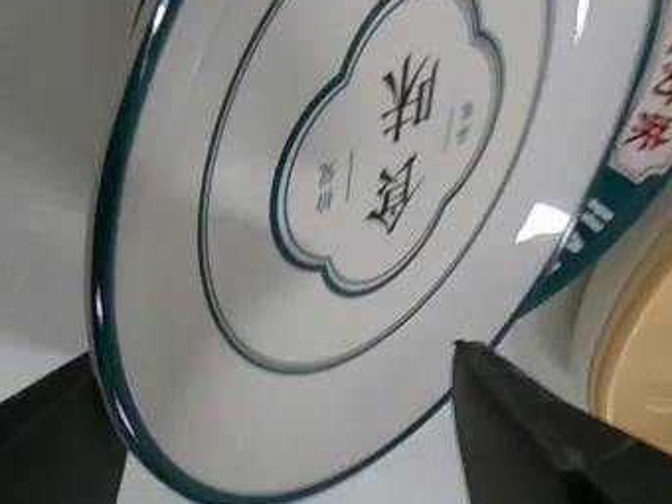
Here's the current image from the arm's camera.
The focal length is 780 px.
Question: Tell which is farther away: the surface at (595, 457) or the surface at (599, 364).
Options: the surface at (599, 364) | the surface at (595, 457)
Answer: the surface at (599, 364)

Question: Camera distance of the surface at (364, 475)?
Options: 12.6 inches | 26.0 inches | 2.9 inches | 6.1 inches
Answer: 12.6 inches

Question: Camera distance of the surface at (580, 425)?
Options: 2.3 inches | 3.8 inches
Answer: 3.8 inches

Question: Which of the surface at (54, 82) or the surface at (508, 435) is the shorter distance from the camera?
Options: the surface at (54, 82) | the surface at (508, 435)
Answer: the surface at (508, 435)

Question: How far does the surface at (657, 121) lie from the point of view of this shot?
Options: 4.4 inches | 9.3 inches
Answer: 9.3 inches

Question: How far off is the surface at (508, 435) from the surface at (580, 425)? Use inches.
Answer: 0.4 inches

